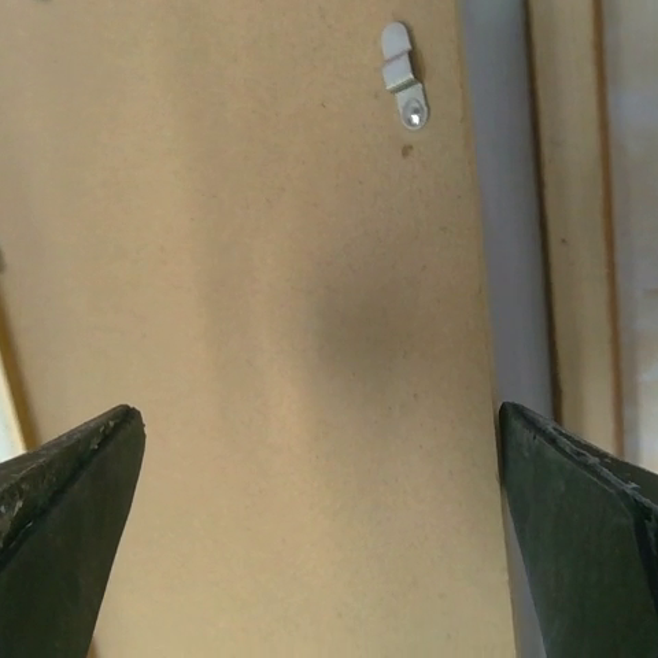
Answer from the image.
[INFO] the small metal clip at <400, 82> left or right of hand: right
[INFO] the brown board at <230, 225> horizontal side vs hand: left
